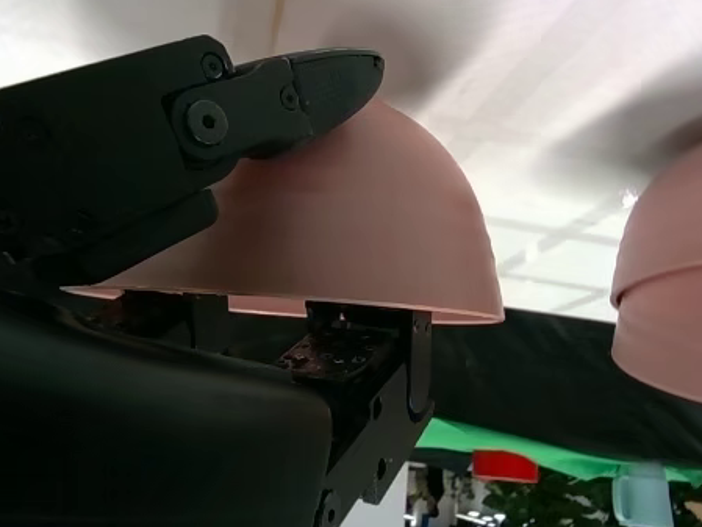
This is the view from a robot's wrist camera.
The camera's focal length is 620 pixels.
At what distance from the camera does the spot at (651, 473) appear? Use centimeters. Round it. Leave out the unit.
97
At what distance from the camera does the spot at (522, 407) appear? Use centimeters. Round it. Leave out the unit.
90
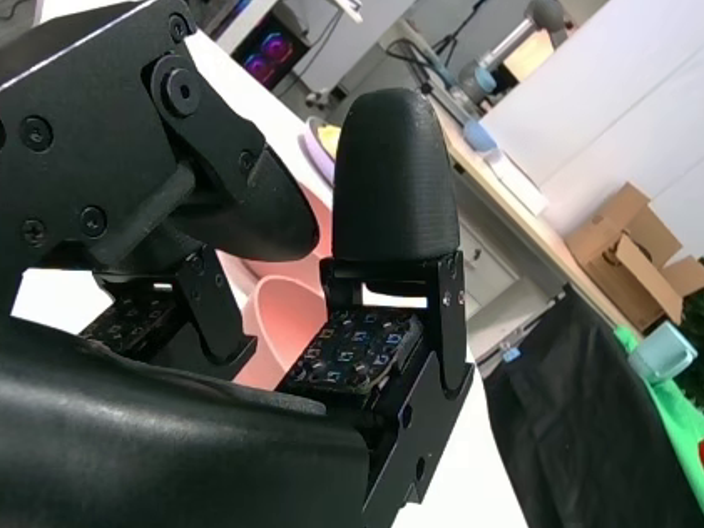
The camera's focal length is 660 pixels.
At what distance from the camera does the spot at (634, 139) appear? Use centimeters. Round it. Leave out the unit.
221
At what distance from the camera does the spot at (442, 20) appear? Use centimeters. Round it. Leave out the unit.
361
